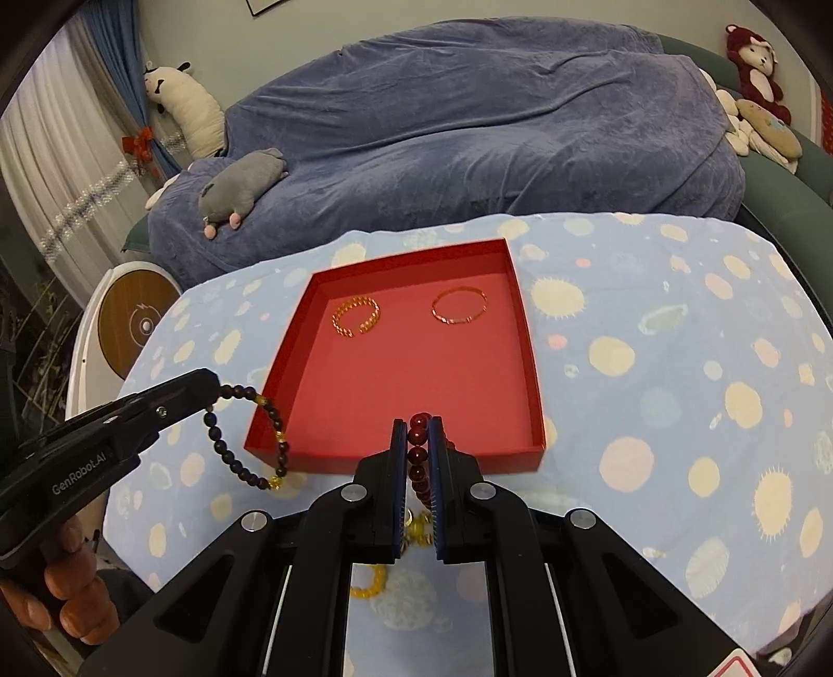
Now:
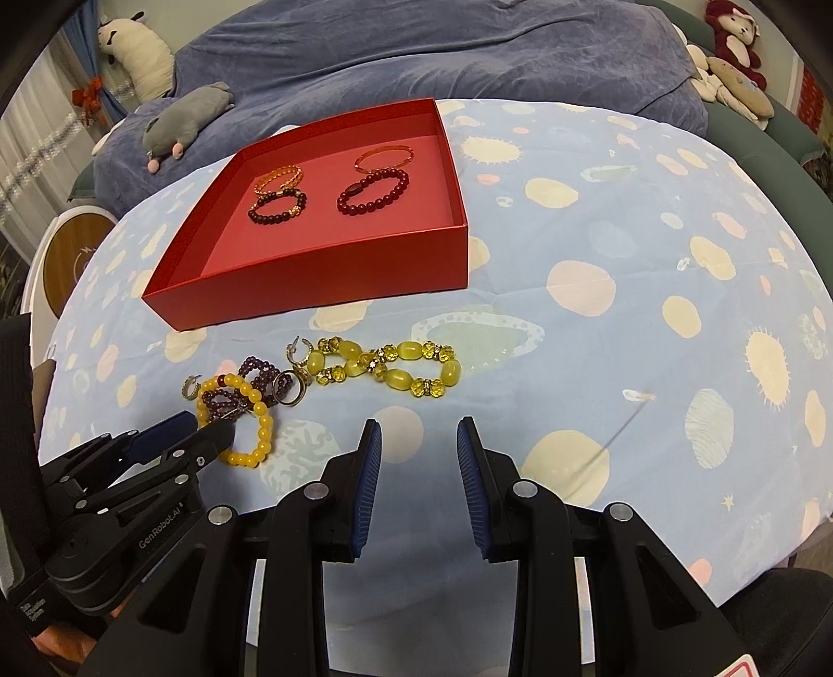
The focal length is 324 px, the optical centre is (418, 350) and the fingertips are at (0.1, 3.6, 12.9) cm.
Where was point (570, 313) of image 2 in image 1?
[613, 491]
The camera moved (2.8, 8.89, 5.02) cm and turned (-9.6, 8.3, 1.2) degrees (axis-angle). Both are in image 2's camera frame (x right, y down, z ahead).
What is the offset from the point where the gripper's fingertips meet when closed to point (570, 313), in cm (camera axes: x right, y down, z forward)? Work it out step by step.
In image 1: (613, 491)
Lens distortion: too large to triangulate
Depth ≈ 17.6 cm
Right of the camera ≈ 9.0 cm
Down from the camera ≈ -2.2 cm
Offset = (right, down, depth) - fingertips = (9.0, -2.2, 17.6) - (0.1, 3.6, 12.9) = (8.9, -5.8, 4.7) cm
Would closing now pinch that exact spot? no
